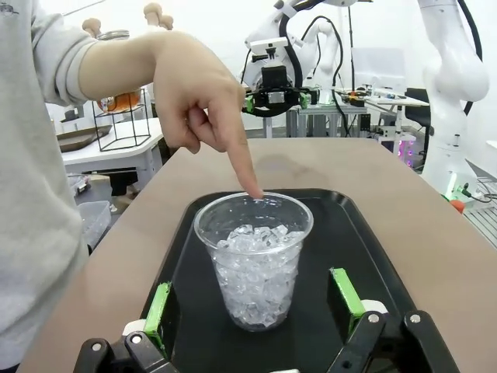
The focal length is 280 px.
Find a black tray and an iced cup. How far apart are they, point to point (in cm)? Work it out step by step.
Black tray: pixel (304, 343), depth: about 23.2 cm
Iced cup: pixel (252, 237), depth: about 22.6 cm
Difference in the image plane: about 11.1 cm
Depth difference = 23.2 - 22.6 = 0.6 cm
Distance = sqrt(difference in the image plane^2 + depth difference^2) = sqrt(11.1^2 + 0.6^2) = 11.1 cm
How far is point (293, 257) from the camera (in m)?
0.213
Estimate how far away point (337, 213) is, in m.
0.428
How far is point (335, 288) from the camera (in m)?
0.131
